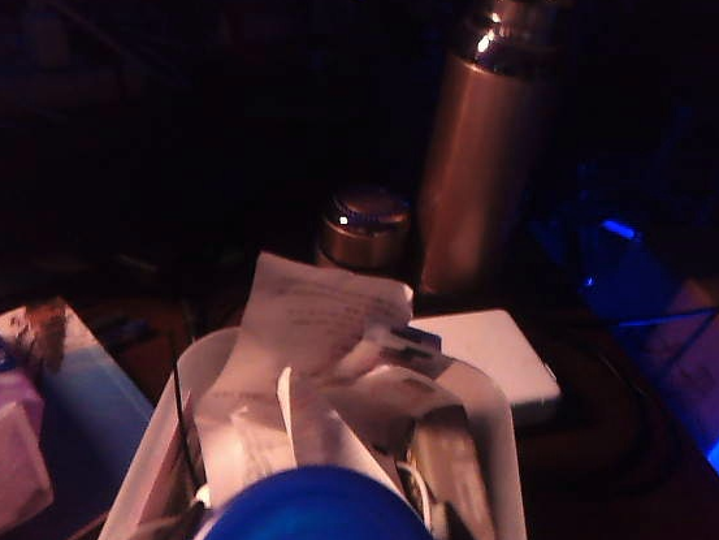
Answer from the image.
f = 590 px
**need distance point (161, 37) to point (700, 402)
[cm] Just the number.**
62.1

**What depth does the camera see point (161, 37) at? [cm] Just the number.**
64.7

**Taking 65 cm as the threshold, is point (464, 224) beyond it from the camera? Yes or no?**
no

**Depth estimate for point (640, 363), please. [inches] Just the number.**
19.6

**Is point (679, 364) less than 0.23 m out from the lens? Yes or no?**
no

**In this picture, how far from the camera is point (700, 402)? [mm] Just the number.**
441

